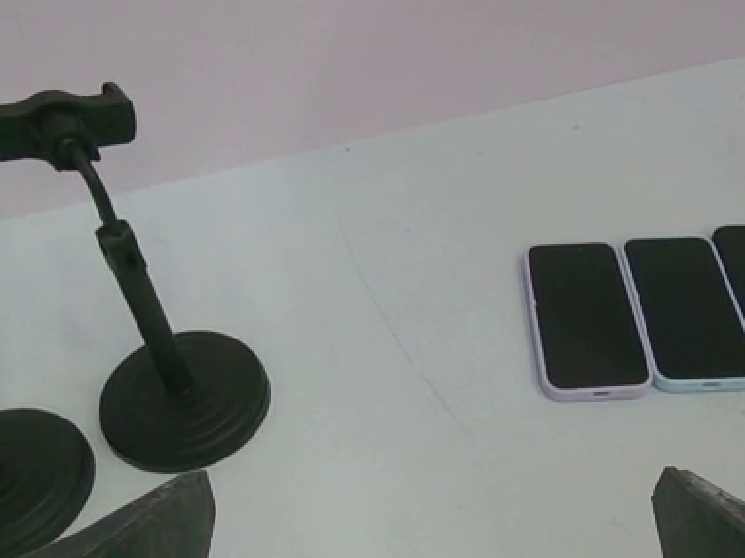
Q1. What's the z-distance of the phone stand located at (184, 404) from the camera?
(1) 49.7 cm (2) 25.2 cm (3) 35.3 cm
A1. 1

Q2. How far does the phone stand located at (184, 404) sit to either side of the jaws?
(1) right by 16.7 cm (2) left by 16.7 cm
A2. 2

